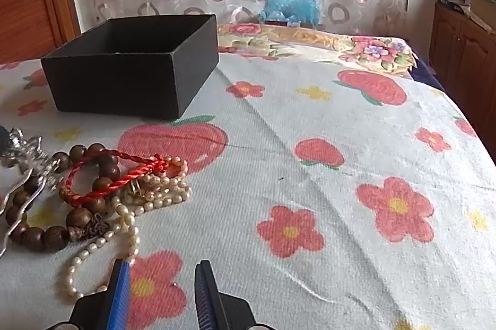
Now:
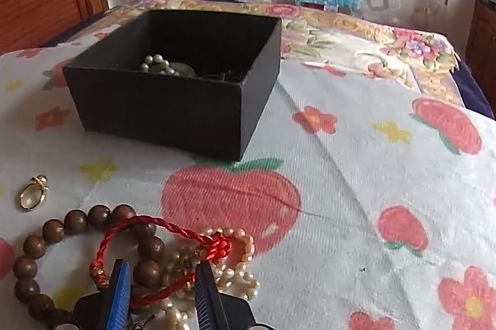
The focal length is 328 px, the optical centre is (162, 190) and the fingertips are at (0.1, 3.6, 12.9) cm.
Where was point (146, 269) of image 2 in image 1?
[102, 182]
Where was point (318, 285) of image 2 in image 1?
[241, 189]
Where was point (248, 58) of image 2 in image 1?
[182, 38]
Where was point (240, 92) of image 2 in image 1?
[171, 59]
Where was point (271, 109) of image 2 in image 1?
[209, 86]
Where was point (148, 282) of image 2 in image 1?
[103, 191]
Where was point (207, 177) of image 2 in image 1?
[153, 130]
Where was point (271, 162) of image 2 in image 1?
[204, 118]
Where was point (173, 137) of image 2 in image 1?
[126, 106]
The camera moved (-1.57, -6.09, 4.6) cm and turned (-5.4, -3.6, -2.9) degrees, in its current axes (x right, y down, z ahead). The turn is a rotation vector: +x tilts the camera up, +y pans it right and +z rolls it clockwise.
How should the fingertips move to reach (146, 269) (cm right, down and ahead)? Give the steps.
Match in image 1: (102, 182)
Lens distortion: small
Without the rotation = (102, 182) rotated by (5.4, 3.6, 2.9) degrees = (124, 149)
Disparity in y = 149 − 269 = -120 px
Pixels from centre = 149 − 190 = -41 px
Depth = (focal length × move down − pixels from centre × move ahead) ÷ disparity = (328 × (-6.09) − (-41) × 4.6) ÷ (-120) = (-1997.52 − (-188.6)) ÷ (-120) = -1808.92 ÷ (-120) = 15.1 cm
Right of the camera ≈ -0.7 cm
Down from the camera ≈ 3.8 cm
From the fingertips = (right, down, depth) − fingertips = (-0.7, 3.8, 15.1) − (0.1, 3.6, 12.9) = (-0.8, 0.2, 2.2) cm
Between the fingers? no
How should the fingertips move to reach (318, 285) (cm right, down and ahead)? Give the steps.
Match in image 1: (241, 189)
Lens distortion: too large to triangulate
Depth by eye ≈ 13.9 cm
Right of the camera ≈ 7.4 cm
Down from the camera ≈ 4.5 cm
From the fingertips = (right, down, depth) − fingertips = (7.4, 4.5, 13.9) − (0.1, 3.6, 12.9) = (7.3, 0.9, 1.0) cm
Between the fingers? no
